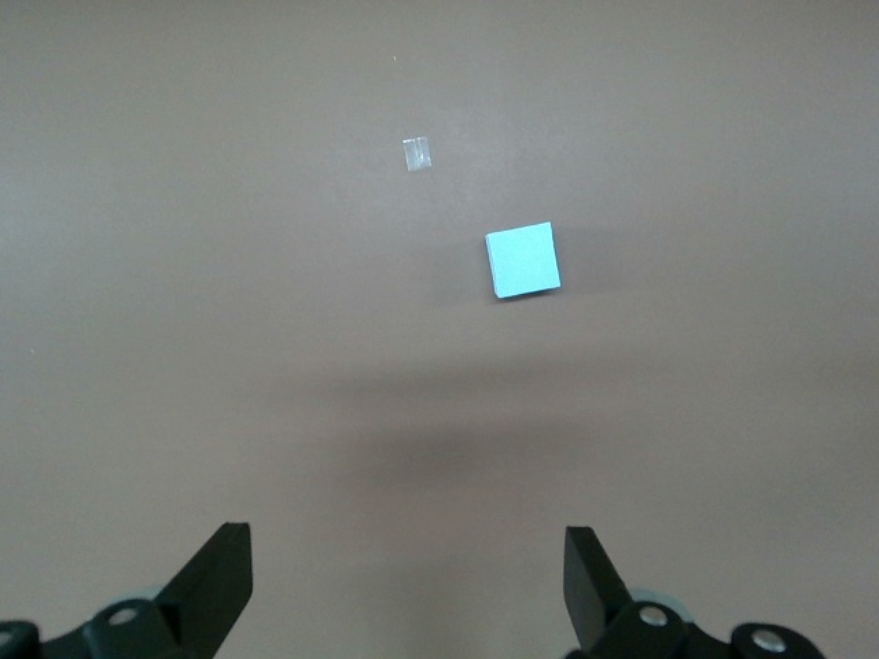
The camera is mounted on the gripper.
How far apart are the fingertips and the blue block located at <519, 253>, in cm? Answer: 39.9 centimeters
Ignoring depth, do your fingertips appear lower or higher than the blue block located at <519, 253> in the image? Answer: lower
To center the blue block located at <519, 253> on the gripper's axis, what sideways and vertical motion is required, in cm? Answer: right 8.5 centimeters; up 11.1 centimeters
